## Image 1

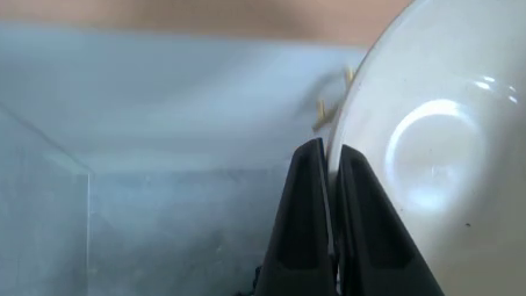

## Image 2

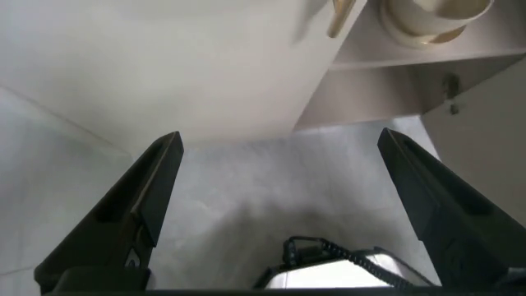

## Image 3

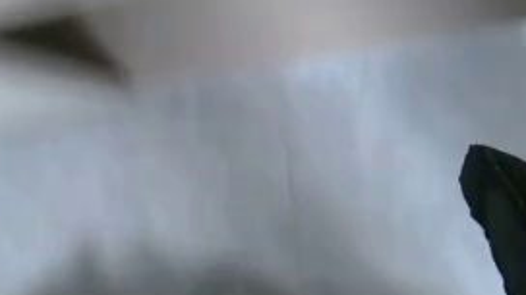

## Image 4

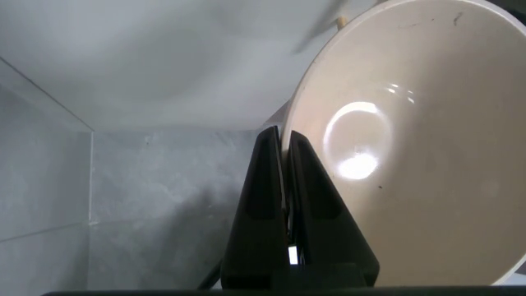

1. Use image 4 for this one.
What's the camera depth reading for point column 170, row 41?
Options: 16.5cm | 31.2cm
31.2cm
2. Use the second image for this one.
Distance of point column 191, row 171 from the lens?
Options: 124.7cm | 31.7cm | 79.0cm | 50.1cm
79.0cm
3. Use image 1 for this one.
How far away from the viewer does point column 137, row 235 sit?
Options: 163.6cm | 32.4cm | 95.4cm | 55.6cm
95.4cm
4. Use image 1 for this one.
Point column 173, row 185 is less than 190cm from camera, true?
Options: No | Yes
Yes
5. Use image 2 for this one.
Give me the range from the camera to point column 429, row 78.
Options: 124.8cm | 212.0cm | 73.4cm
73.4cm
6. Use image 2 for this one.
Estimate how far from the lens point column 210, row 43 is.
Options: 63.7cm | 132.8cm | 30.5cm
30.5cm
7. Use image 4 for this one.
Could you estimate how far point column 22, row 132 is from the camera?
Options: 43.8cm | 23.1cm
43.8cm
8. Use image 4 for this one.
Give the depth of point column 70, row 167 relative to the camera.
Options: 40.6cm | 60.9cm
60.9cm
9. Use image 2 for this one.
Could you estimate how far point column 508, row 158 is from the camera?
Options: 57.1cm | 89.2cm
57.1cm
